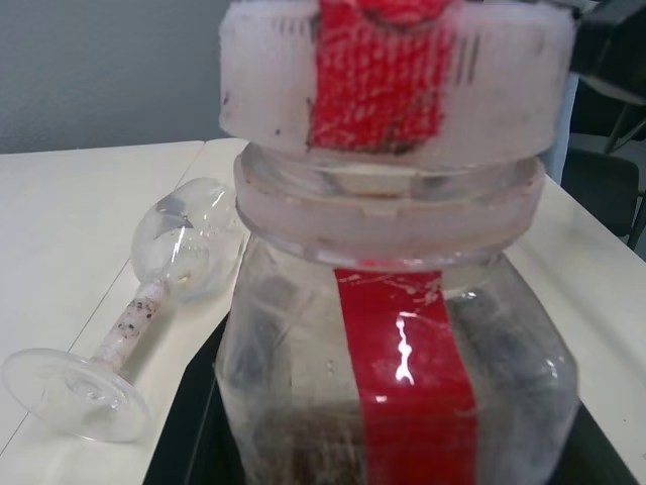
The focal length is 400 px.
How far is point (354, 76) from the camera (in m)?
0.07
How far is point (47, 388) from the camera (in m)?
0.22
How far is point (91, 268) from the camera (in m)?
0.34
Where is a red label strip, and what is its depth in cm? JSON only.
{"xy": [385, 51], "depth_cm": 6.7}
